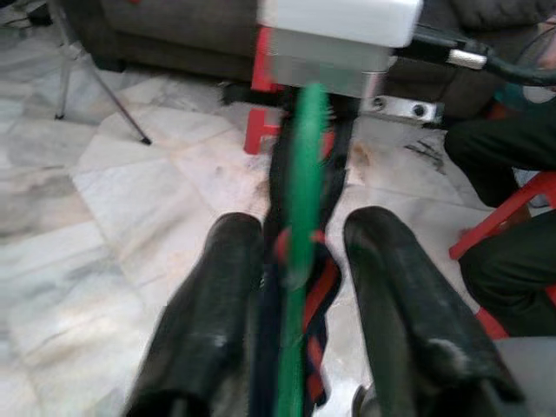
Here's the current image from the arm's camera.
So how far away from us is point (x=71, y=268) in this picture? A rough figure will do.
981 millimeters.
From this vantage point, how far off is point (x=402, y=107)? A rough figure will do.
154 millimeters.
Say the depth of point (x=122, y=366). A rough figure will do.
841 millimeters.
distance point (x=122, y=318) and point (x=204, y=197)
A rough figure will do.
459 millimeters.
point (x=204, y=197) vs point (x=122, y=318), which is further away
Point (x=204, y=197).
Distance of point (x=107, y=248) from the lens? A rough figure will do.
1030 millimeters.
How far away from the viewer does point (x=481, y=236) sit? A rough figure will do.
1033 millimeters.
